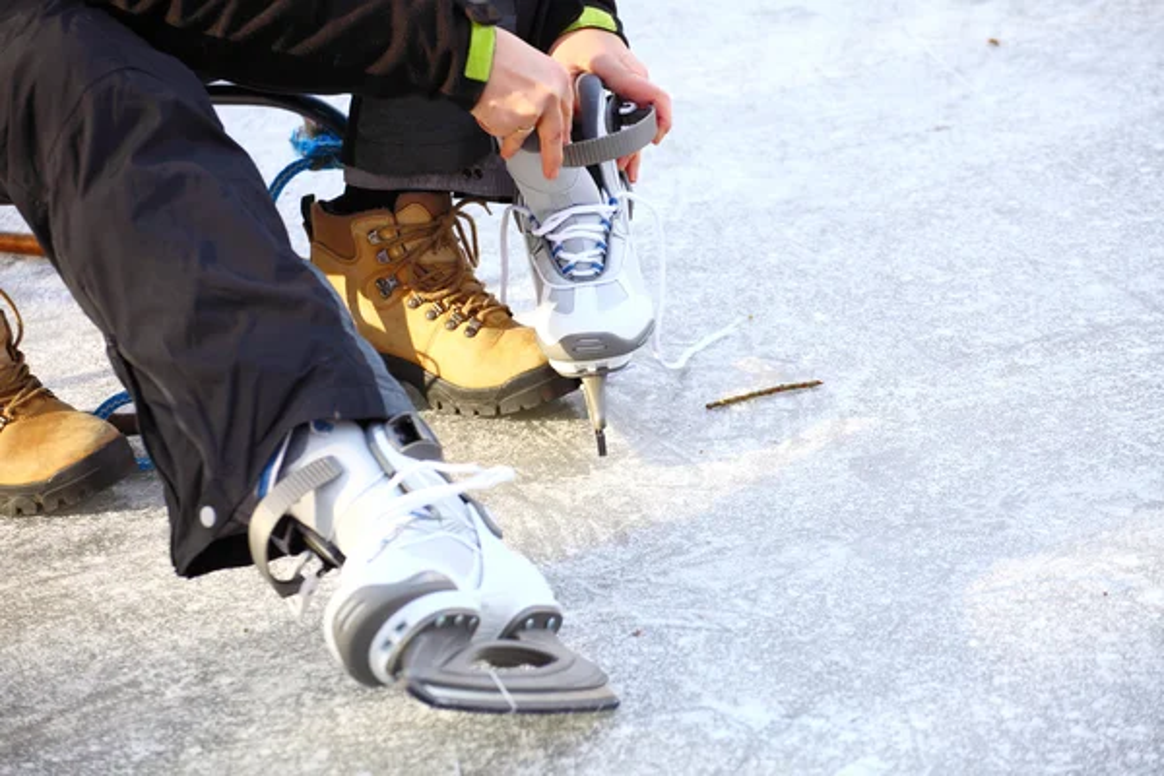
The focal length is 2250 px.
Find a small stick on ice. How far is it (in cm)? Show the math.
Pixel: (765, 392)
Endpoints: (707, 406), (823, 383)
Size in the image = √((823 − 707)² + (406 − 383)²) = 118 px
Physical size ≈ 10.3 cm
Distance from the camera = focal length × physical size ÷ size in the image = 2250 × 10.3 ÷ 118 = 196.4 cm
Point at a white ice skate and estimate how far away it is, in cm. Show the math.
Pixel: (584, 247)
Endpoints: (584, 76), (600, 452)
Size in the image = √((600 − 584)² + (452 − 76)²) = 376 px
Physical size ≈ 31.3 cm
Distance from the camera = focal length × physical size ÷ size in the image = 2250 × 31.3 ÷ 376 = 187.3 cm
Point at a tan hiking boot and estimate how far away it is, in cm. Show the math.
Pixel: (433, 307)
Endpoints: (319, 202), (530, 406)
Size in the image = √((530 − 319)² + (406 − 202)²) = 293 px
Physical size ≈ 25.7 cm
Distance from the camera = focal length × physical size ÷ size in the image = 2250 × 25.7 ÷ 293 = 197.4 cm
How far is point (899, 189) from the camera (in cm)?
238.3
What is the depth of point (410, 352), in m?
1.979
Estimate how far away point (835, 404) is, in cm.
193.2
